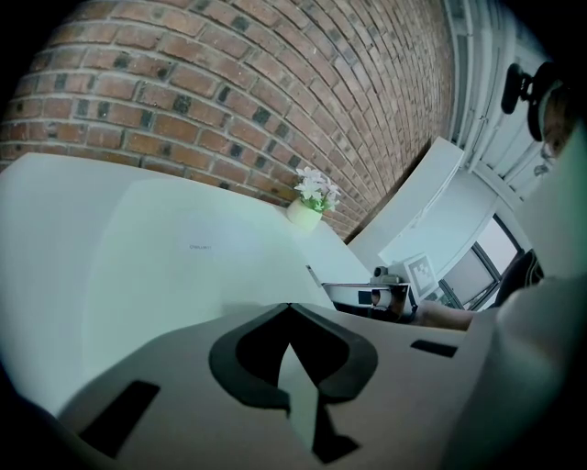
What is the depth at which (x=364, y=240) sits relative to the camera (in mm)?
1099

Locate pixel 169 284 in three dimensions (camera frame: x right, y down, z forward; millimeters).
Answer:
(-147, 60, 128)

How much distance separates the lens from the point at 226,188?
1.303ft

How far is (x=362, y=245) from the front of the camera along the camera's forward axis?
3.620 feet

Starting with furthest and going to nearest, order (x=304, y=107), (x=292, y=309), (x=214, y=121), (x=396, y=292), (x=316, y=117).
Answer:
(x=316, y=117)
(x=304, y=107)
(x=214, y=121)
(x=396, y=292)
(x=292, y=309)

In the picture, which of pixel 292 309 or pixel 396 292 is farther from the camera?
pixel 396 292

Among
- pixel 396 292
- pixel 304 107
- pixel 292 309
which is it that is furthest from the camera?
pixel 304 107

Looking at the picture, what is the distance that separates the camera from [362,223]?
3.808ft

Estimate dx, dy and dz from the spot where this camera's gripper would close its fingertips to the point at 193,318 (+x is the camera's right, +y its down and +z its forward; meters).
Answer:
(-0.118, 0.042, 0.012)

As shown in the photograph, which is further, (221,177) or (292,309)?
(221,177)

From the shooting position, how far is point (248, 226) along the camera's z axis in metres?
0.314

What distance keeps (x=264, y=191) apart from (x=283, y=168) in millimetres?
106

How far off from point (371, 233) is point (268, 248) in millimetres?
1053

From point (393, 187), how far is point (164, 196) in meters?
1.450

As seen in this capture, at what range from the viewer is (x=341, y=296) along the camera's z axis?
0.181 m

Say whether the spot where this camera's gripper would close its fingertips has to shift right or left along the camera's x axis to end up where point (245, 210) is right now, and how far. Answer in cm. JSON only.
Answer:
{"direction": "left", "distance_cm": 13.2}

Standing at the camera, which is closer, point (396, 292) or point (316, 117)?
point (396, 292)

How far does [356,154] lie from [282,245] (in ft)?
1.829

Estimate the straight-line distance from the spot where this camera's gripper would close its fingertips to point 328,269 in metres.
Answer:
0.295

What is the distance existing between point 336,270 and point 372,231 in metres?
0.858

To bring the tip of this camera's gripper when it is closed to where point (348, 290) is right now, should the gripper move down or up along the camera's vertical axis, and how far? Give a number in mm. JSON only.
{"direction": "down", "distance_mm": 27}

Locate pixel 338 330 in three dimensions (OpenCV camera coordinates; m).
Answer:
(0.023, 0.047, 0.057)

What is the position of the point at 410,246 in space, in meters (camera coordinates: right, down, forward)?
(1.638, 0.172, 1.552)

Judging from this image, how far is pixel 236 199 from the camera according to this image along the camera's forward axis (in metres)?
0.372

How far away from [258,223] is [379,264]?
1.059m

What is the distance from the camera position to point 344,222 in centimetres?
99.2

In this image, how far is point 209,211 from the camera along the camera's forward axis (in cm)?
27.0
